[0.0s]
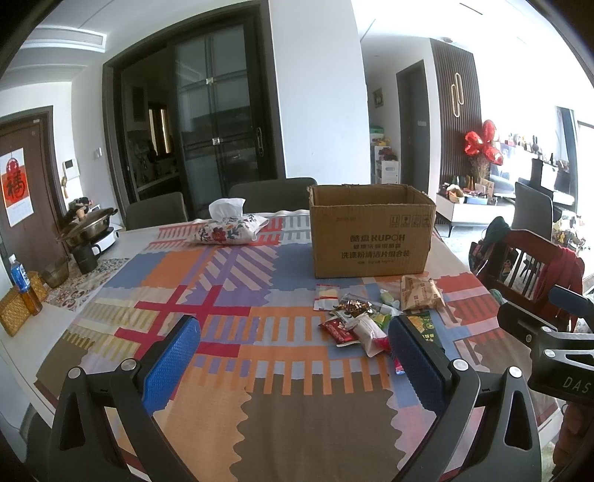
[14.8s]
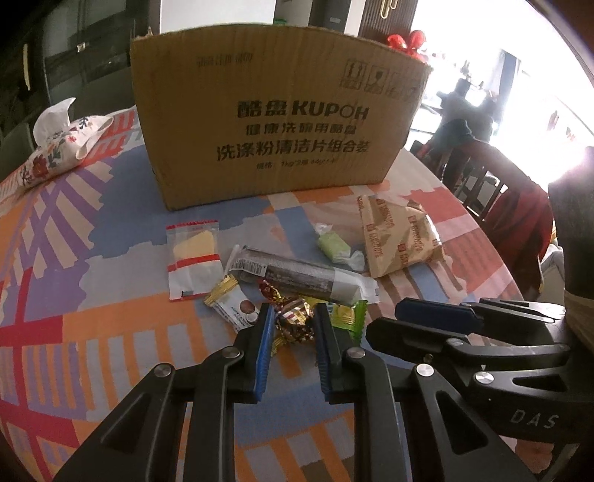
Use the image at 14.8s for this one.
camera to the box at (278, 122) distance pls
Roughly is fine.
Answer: 14cm
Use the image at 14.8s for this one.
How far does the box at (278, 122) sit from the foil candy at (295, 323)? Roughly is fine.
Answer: 13cm
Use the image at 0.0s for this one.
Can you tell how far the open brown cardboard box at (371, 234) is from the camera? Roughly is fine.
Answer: 38cm
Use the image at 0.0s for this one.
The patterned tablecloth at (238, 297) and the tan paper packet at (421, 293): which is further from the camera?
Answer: the patterned tablecloth
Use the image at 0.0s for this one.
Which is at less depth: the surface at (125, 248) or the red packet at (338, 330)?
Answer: the red packet at (338, 330)
